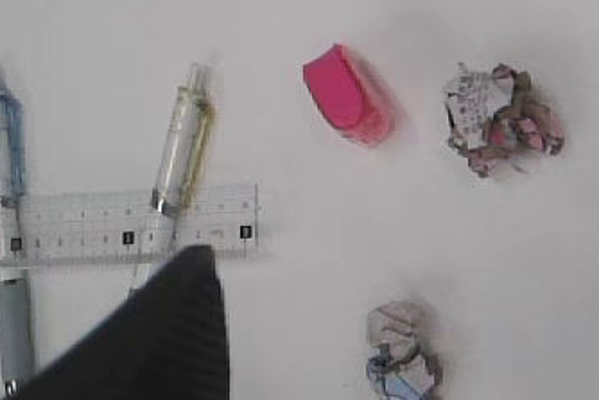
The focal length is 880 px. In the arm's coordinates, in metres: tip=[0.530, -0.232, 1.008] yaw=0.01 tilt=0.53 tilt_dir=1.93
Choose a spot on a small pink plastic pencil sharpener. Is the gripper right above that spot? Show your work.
Small pink plastic pencil sharpener: at (350, 103)
Where the gripper would land: (523, 186)
Error right in the image ≈ -0.061 m
Error up in the image ≈ 0.033 m
Image right, in the arm's axes = (cos(yaw), sin(yaw)) = (cos(0.01), sin(0.01)) = (1.000, 0.010)
Image up, in the arm's axes = (-sin(yaw), cos(yaw)) = (-0.010, 1.000)
Move = error right × image right + error up × image up = -0.061 × (1.000, 0.010) + 0.033 × (-0.010, 1.000) = (-0.061, 0.032) m
Goal = tip + move = (0.530, -0.232) + (-0.061, 0.032) = (0.469, -0.200) m
Length of the move = √((-0.061)² + 0.032²) = 0.069 m
Lined up (within 0.02 m)? 0.069 ≥ 0.02, so no
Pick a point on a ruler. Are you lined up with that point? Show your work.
Ruler: at (69, 228)
Where the gripper would land: (523, 186)
Error right in the image ≈ -0.186 m
Error up in the image ≈ -0.016 m
Image right, in the arm's axes = (cos(yaw), sin(yaw)) = (cos(0.01), sin(0.01)) = (1.000, 0.010)
Image up, in the arm's axes = (-sin(yaw), cos(yaw)) = (-0.010, 1.000)
Move = error right × image right + error up × image up = -0.186 × (1.000, 0.010) + (-0.016) × (-0.010, 1.000) = (-0.186, -0.018) m
Goal = tip + move = (0.530, -0.232) + (-0.186, -0.018) = (0.344, -0.250) m
Length of the move = √((-0.186)² + (-0.018)²) = 0.187 m
Lined up (within 0.02 m)? 0.187 ≥ 0.02, so no
